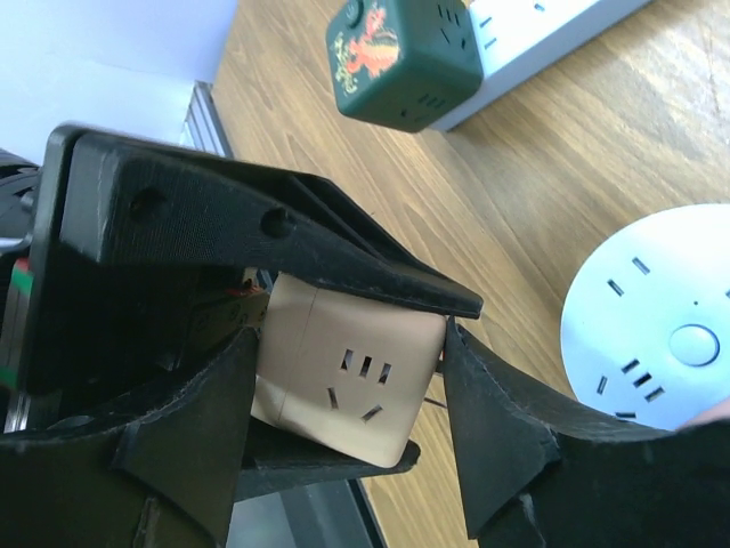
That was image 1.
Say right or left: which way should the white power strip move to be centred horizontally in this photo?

left

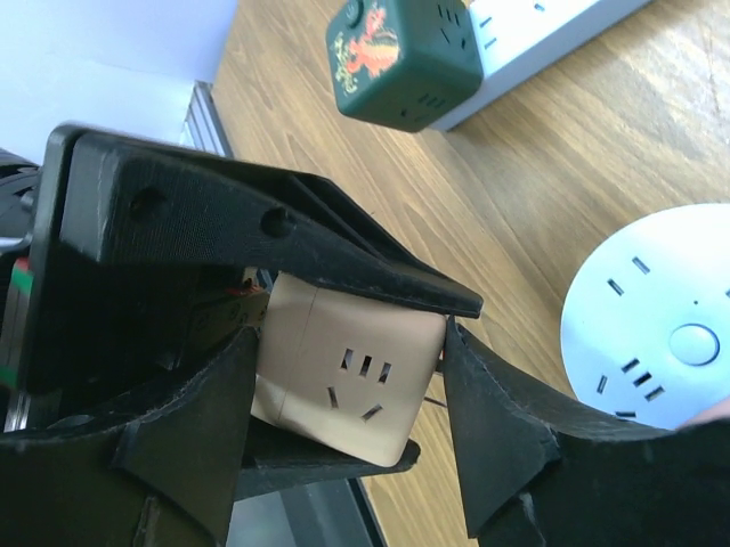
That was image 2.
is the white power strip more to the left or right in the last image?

right

